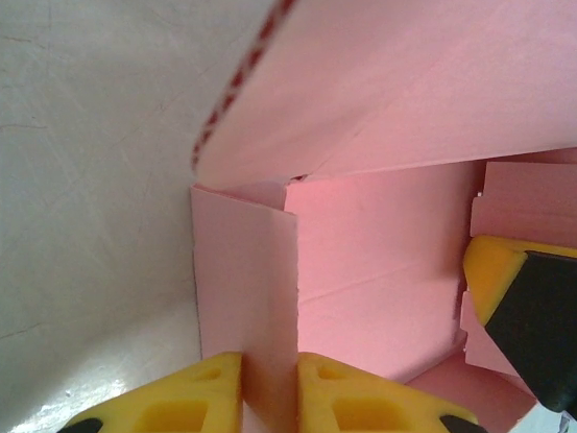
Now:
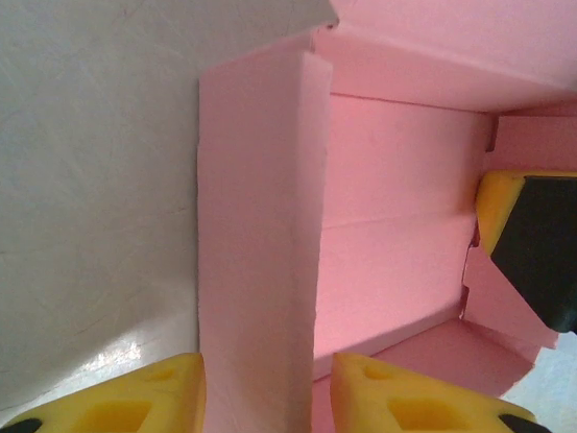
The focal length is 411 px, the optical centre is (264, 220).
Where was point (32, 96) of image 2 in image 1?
[78, 181]
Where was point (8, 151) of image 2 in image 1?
[54, 230]
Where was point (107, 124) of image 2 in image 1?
[138, 204]
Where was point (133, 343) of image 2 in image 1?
hidden
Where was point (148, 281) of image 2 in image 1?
[162, 344]
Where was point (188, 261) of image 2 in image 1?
[197, 324]
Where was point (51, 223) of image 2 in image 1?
[84, 294]
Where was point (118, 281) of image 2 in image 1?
[137, 345]
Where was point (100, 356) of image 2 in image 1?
hidden
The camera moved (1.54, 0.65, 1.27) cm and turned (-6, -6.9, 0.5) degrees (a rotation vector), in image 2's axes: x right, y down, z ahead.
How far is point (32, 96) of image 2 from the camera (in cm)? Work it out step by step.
Match in image 1: (78, 181)
Lens distortion: small
Without the rotation = (78, 181) rotated by (6, 6.9, -0.5) degrees = (132, 141)
Shift in x = 132 − 32 = 100 px
Pixels from centre = 132 − 264 = -132 px
Depth = (focal length × move right − pixels from centre × move ahead) ÷ shift = (411 × 1.54 − (-132) × 1.27) ÷ 100 = (632.94 − (-167.64)) ÷ 100 = 800.58 ÷ 100 = 8.0 cm
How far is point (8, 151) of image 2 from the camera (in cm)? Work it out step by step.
Match in image 1: (54, 230)
Lens distortion: small
Without the rotation = (54, 230) rotated by (6, 6.9, -0.5) degrees = (113, 189)
Shift in x = 113 − 8 = 105 px
Pixels from centre = 113 − 264 = -151 px
Depth = (focal length × move right − pixels from centre × move ahead) ÷ shift = (411 × 1.54 − (-151) × 1.27) ÷ 105 = (632.94 − (-191.77)) ÷ 105 = 824.71 ÷ 105 = 7.9 cm
